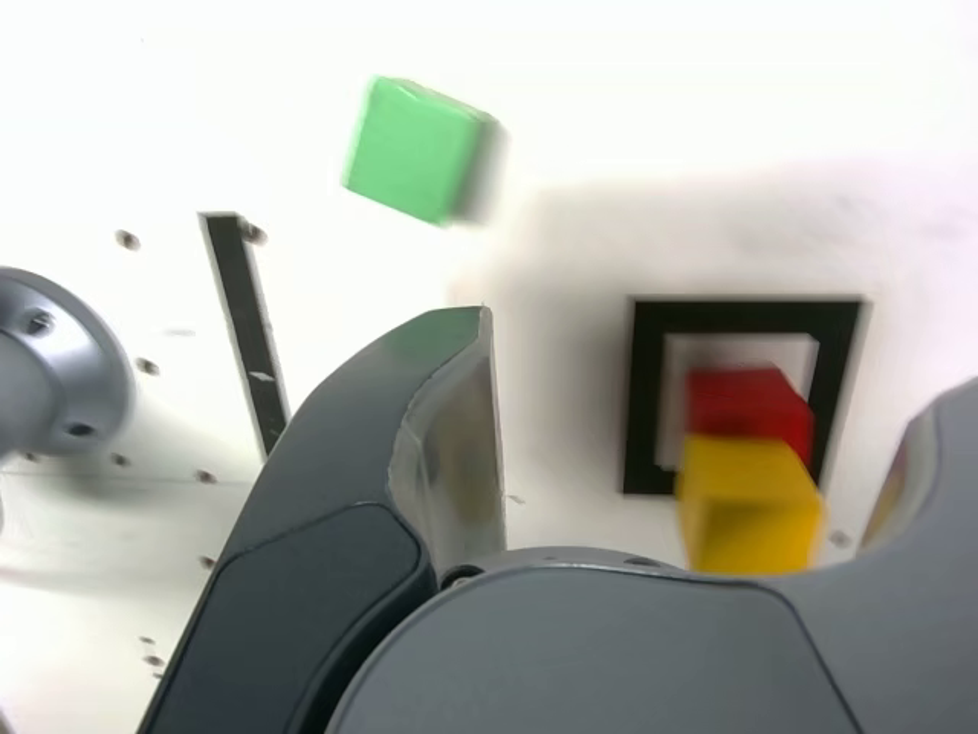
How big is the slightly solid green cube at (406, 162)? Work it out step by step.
True span ≈ 4.2 cm
Edges: (389, 205), (435, 91)
Apparent span = √((435 − 389)² + (205 − 91)²) = 123 px
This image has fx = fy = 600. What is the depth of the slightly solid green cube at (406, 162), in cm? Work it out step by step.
Depth = focal length × true span / apparent span = 600 × 4.2 / 123 = 20.5 cm
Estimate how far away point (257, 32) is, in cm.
23.2
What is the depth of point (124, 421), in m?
0.324
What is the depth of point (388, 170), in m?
0.209
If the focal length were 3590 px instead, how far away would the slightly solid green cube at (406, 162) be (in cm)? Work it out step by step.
Depth = focal length × true span / apparent span = 3590 × 4.2 / 123 = 122.6 cm
